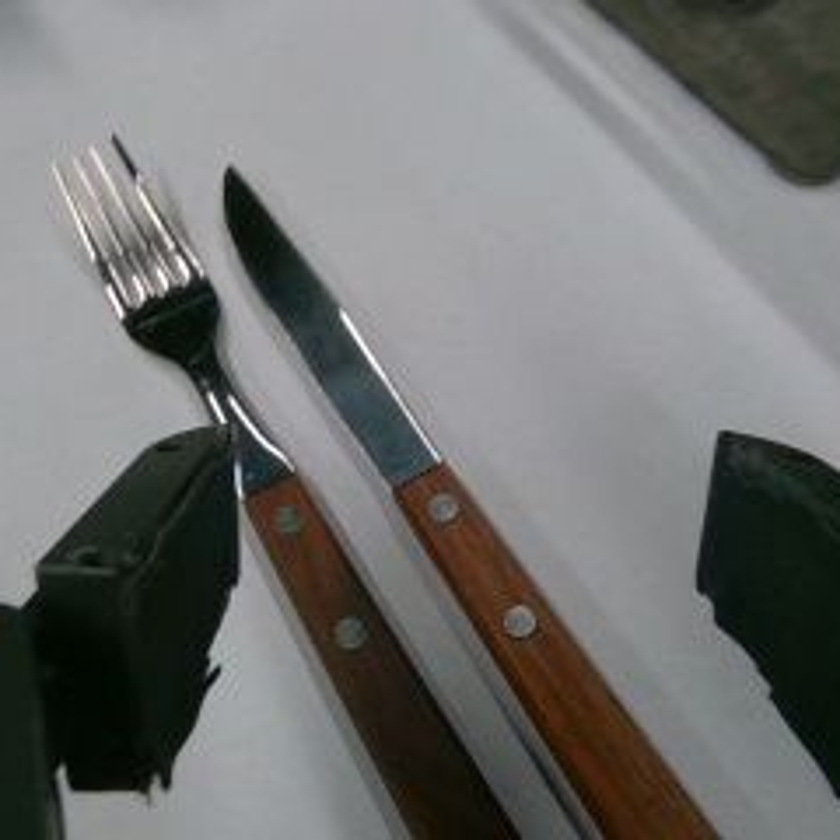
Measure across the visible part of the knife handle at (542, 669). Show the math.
Actual span: about 1.4 cm
Opposite edges: (515, 689), (578, 644)
Span in pixels = sqrt((578 - 515)^2 + (689 - 644)^2) = 77 px
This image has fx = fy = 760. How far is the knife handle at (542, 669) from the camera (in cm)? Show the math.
Distance from the camera = focal length * actual span / span in pixels = 760 * 1.4 / 77 = 13.8 cm
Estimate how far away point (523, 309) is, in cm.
18.5
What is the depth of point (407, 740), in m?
0.13
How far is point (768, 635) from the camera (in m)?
0.09
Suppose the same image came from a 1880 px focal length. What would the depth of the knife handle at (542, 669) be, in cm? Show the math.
Distance from the camera = focal length * actual span / span in pixels = 1880 * 1.4 / 77 = 34.2 cm
